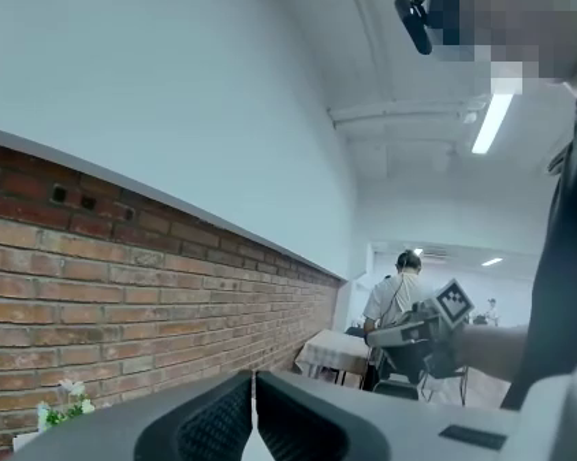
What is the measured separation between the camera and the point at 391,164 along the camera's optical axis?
332.8cm

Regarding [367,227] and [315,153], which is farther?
[367,227]

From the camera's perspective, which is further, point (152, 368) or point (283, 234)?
point (283, 234)

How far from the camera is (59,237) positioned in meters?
0.311

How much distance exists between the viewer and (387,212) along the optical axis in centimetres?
314.6

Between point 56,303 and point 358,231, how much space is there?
131.06 inches

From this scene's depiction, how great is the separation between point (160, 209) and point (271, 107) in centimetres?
71.4

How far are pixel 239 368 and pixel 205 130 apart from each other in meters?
1.107

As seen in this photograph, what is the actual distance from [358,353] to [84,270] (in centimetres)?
191.1

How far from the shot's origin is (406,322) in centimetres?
34.0

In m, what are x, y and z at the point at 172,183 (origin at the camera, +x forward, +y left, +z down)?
(0.482, 0.289, -0.130)

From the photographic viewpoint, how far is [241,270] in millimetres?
955

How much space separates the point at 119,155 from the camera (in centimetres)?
35.3

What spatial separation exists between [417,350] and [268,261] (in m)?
0.941

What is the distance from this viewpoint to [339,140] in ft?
7.496

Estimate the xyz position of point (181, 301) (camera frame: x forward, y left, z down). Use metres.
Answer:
(0.635, 0.378, 0.246)

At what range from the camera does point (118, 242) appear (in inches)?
17.78

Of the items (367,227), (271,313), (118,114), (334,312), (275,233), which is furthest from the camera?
(367,227)

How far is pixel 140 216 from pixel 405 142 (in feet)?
9.448

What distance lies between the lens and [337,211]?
210.9 cm

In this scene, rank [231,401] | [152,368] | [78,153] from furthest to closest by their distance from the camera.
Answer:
[152,368] > [78,153] > [231,401]

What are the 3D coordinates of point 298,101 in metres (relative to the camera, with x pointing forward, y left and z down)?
(1.263, -0.087, -0.811)

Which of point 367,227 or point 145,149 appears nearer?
point 145,149
